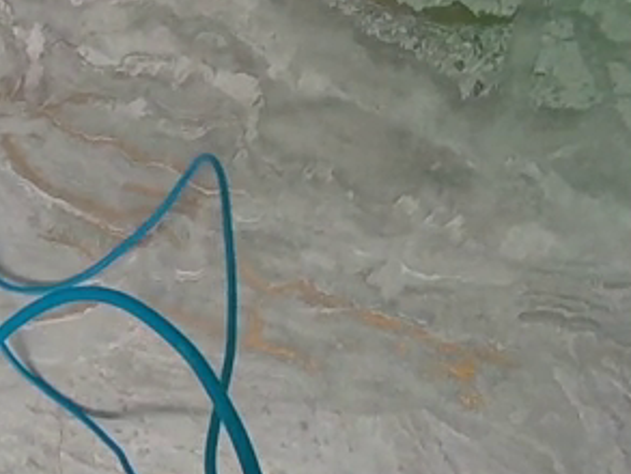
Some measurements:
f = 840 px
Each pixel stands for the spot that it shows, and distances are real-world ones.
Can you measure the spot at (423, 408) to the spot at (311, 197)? 5.6 centimeters
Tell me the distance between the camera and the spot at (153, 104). 21.3 centimeters
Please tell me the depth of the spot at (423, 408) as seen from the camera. 19.8 centimeters
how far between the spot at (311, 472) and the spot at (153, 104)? 10.0 centimeters
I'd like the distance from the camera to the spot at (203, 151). 21.0 centimeters
